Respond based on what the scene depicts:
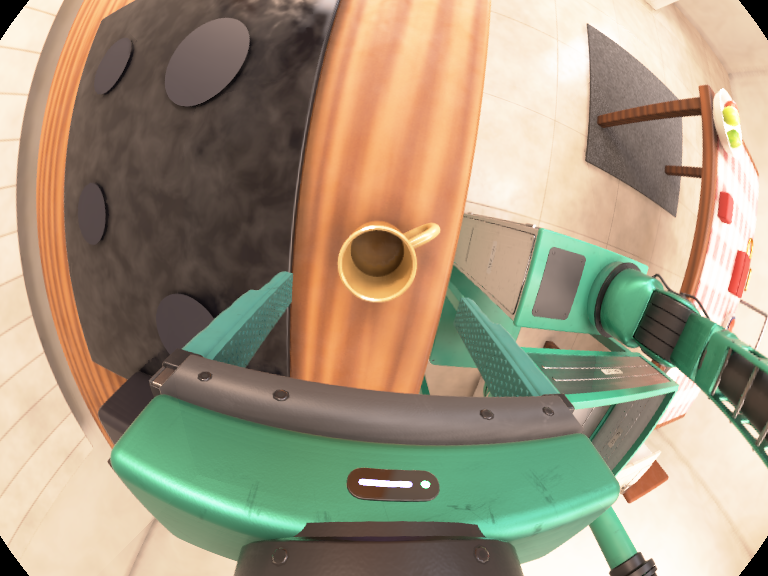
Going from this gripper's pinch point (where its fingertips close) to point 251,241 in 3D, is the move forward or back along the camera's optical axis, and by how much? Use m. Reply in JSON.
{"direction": "forward", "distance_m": 0.098}

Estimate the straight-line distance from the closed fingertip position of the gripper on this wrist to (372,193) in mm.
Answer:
158

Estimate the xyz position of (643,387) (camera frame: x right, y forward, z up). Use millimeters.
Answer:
(507, 342, -194)

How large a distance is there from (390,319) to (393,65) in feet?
1.075

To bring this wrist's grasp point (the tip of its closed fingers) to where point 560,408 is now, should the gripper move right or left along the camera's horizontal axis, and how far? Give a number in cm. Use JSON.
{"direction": "right", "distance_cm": 6.6}

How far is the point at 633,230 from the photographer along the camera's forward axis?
1.214 metres

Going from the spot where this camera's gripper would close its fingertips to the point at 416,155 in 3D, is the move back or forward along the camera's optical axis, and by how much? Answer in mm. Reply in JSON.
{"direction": "forward", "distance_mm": 88}

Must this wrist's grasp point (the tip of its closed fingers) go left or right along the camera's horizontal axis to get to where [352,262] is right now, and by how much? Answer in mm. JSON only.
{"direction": "left", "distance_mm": 31}

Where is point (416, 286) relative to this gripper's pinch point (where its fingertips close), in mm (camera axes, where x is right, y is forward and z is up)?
(48, 141, 11)

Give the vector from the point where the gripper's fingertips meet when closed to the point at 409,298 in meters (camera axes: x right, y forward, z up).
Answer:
(0.039, 0.146, -0.005)

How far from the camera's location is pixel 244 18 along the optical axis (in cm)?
20.2

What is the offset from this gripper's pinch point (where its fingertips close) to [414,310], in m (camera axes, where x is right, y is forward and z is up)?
(0.046, 0.152, -0.021)

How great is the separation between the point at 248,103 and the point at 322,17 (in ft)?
0.473

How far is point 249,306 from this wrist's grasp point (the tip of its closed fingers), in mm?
99

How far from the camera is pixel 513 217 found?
3.934 feet

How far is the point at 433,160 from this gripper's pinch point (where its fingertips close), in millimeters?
194

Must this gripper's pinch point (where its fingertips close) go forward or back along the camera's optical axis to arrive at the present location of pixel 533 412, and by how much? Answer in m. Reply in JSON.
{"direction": "back", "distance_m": 0.135}

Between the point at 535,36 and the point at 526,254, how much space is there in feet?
4.626

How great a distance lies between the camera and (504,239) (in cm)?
60.6

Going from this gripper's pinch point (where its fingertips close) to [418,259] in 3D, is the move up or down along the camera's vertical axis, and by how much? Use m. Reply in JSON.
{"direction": "up", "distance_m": 0.044}
